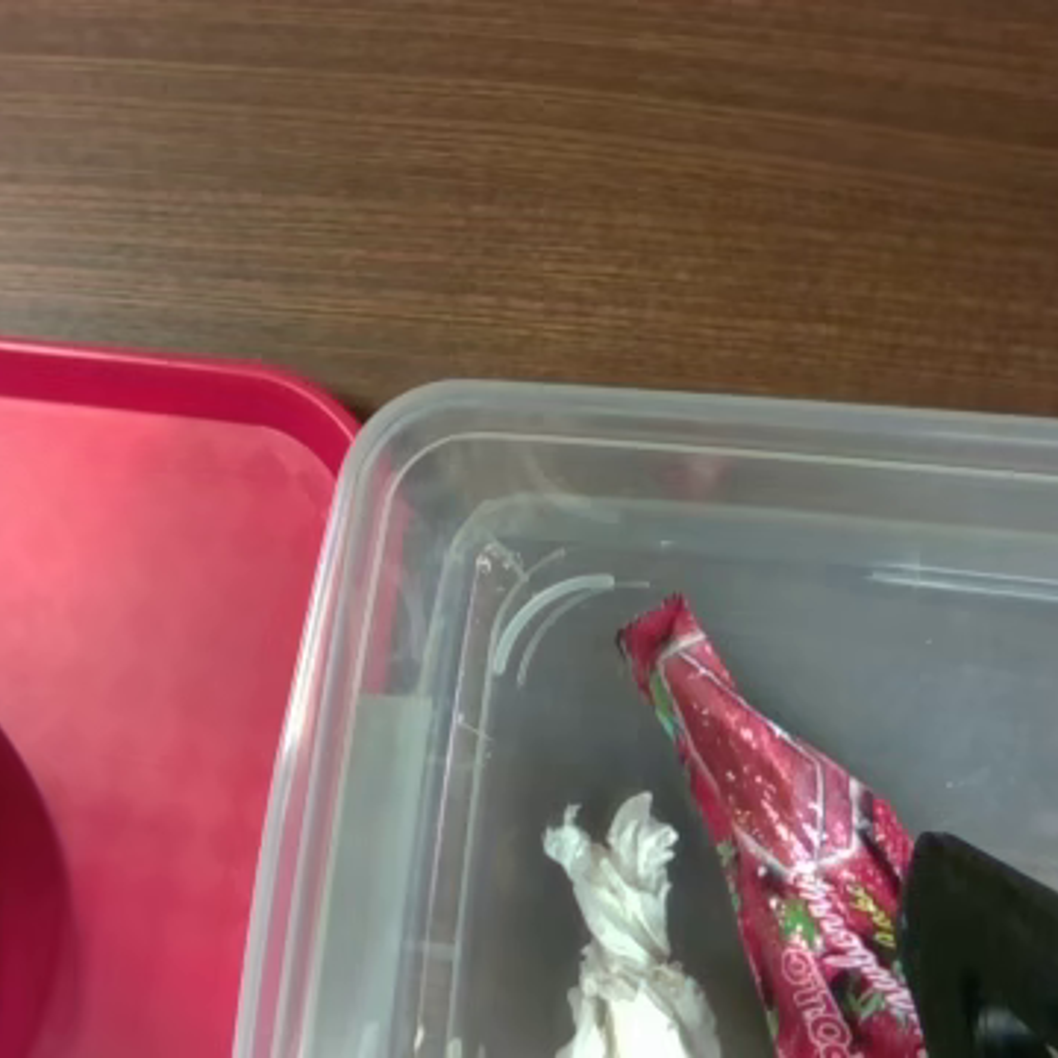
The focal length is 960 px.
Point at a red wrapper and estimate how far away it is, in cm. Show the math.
Location: (812, 839)
Edges: (720, 856), (874, 797)
Size in the image = sqrt((874 - 720)**2 + (856 - 797)**2) = 165 px
Physical size ~ 3.7 cm
Distance = focal length * physical size / size in the image = 960 * 3.7 / 165 = 21.5 cm
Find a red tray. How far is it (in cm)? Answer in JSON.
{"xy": [16, 512], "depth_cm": 27.2}
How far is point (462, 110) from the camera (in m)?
0.276
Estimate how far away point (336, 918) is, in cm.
15.5
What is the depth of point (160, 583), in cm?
26.3
